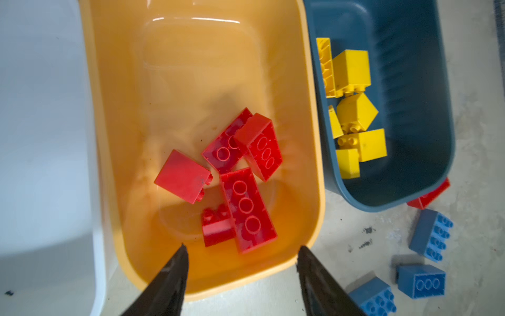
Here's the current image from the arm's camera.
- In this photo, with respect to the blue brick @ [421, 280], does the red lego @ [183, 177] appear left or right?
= left
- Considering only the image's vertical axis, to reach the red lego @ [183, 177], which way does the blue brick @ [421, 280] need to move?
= up
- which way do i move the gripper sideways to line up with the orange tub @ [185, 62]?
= left
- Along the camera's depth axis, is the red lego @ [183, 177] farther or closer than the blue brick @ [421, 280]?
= closer
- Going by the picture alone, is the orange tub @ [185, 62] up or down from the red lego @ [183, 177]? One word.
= up
